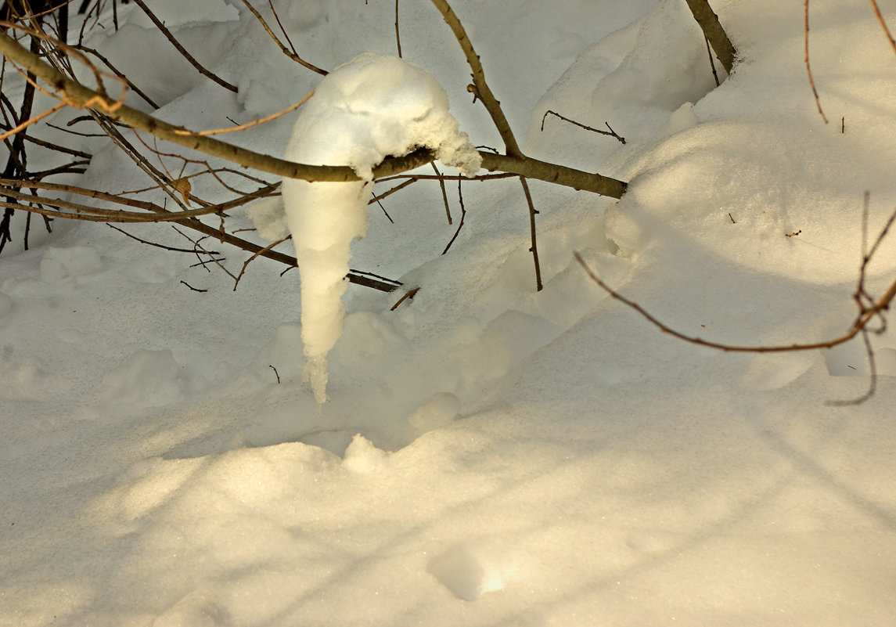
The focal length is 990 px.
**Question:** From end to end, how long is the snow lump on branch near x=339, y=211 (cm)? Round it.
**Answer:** That's around 34 cm.

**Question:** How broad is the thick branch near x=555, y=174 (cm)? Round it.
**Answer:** Just about 2 cm.

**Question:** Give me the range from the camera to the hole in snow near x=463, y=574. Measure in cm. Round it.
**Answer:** Somewhere near 89 cm.

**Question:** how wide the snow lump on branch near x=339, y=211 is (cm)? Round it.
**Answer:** Probably around 18 cm.

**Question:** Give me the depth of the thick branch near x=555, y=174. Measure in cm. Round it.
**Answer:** 112 cm or so.

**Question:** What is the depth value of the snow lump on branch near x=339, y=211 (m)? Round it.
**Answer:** About 0.98 m from the camera.

